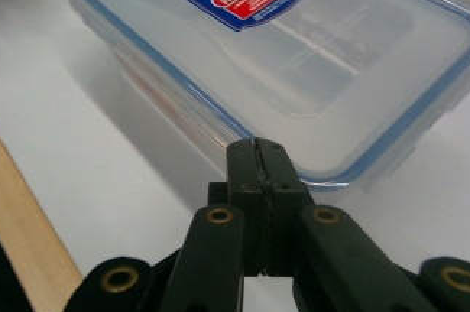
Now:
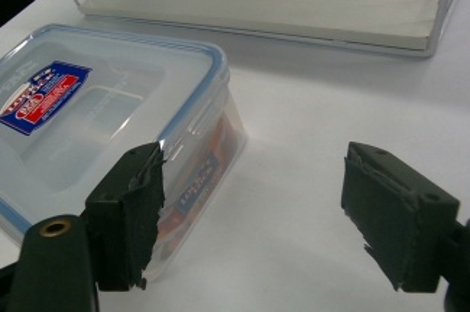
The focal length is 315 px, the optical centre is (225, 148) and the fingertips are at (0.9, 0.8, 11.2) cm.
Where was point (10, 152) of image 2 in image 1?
[212, 44]
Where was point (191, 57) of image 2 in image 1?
[447, 16]
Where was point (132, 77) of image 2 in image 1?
[371, 11]
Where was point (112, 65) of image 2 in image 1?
out of view
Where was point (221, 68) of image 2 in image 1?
out of view
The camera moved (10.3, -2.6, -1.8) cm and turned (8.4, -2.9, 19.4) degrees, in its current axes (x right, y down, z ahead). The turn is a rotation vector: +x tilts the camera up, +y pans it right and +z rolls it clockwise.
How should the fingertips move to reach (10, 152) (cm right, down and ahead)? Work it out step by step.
Match in image 1: (212, 44)
Lens distortion: small
Corrected for the turn = (212, 44) rotated by (-8.4, 2.9, -19.4) degrees = (203, 100)
Parallax in x = 203 - 10 = 193 px
Pixels from centre = 203 - 225 = -22 px
Depth = (focal length * move right - pixels from centre * move ahead) / parallax = (315 * 10.3 - (-22) * (-1.8)) / 193 = (3244.5 - 39.6) / 193 = 3204.9 / 193 = 16.6 cm
Right of the camera = (x - centre x) * depth / focal length = (10 - 225) * 16.6 / 315 = -11.3 cm
Down from the camera = (y - centre y) * depth / focal length = (152 - 148) * 16.6 / 315 = 0.2 cm
From the fingertips = (right, down, depth) - fingertips = (-11.3, 0.2, 16.6) - (0.9, 0.8, 11.2) = (-12.2, -0.6, 5.4) cm
Between the fingers? no
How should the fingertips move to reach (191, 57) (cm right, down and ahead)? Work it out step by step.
Match in image 1: (447, 16)
Lens distortion: small
Corrected for the turn = (447, 16) rotated by (-8.4, 2.9, -19.4) degrees = (408, -2)
Parallax in x = 408 - 191 = 217 px
Pixels from centre = 408 - 225 = 183 px
Depth = (focal length * move right - pixels from centre * move ahead) / parallax = (315 * 10.3 - 183 * (-1.8)) / 217 = (3244.5 - (-329.4)) / 217 = 3573.9 / 217 = 16.5 cm
Right of the camera = (x - centre x) * depth / focal length = (191 - 225) * 16.5 / 315 = -1.8 cm
Down from the camera = (y - centre y) * depth / focal length = (57 - 148) * 16.5 / 315 = -4.8 cm
From the fingertips = (right, down, depth) - fingertips = (-1.8, -4.8, 16.5) - (0.9, 0.8, 11.2) = (-2.7, -5.6, 5.3) cm
Between the fingers? no
